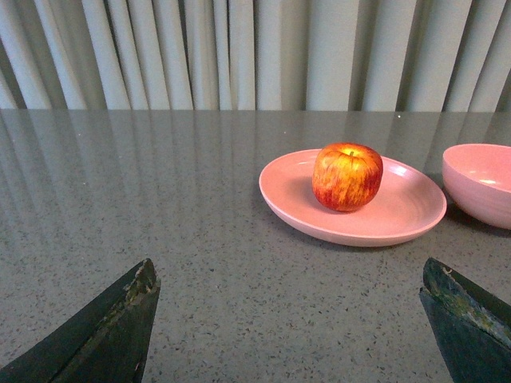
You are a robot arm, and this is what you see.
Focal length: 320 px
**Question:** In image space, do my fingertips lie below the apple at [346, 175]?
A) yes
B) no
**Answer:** A

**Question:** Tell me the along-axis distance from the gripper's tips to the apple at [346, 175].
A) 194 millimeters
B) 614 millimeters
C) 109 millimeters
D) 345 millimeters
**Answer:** A

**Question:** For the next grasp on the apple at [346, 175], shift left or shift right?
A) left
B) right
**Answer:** B

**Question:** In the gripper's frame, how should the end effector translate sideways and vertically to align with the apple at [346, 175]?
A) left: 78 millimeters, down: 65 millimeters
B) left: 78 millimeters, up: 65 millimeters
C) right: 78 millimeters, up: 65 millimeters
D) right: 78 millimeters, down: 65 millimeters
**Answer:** D

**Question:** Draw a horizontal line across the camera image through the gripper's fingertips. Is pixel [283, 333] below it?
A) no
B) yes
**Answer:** B

